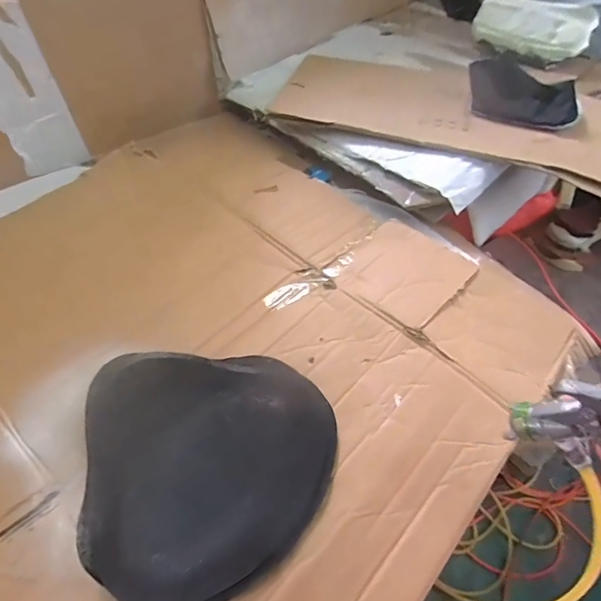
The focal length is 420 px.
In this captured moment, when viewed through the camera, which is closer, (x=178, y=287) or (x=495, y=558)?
(x=178, y=287)

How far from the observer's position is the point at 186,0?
1.090 metres

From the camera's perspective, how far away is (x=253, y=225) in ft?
2.944

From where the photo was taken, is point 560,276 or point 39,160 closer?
point 39,160

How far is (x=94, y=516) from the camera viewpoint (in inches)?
22.85

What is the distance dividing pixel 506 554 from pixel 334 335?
0.939m

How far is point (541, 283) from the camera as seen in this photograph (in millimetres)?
1642

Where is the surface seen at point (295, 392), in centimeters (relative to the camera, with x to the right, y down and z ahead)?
(-0.7, 14.2, 65.2)

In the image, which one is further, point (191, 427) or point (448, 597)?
point (448, 597)

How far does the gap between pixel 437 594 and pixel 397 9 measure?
1776mm

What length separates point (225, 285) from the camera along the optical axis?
0.814 meters

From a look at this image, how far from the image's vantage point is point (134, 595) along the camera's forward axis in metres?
0.519

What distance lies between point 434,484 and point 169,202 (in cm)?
74.3

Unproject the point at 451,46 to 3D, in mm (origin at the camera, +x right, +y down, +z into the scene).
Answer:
(428, -719, 1186)

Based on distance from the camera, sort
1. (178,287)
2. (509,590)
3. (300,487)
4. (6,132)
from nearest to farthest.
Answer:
(300,487), (178,287), (6,132), (509,590)

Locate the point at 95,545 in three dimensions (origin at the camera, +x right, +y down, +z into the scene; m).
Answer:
(-0.267, 0.319, 0.560)

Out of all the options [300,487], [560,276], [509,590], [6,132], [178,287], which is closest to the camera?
[300,487]

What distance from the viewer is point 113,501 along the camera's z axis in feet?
1.902

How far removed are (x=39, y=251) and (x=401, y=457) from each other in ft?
2.579

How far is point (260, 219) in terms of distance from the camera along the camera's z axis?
0.930m

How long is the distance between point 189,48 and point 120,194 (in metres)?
0.506

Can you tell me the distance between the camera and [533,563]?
45.48 inches

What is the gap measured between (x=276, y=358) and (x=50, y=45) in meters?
1.011
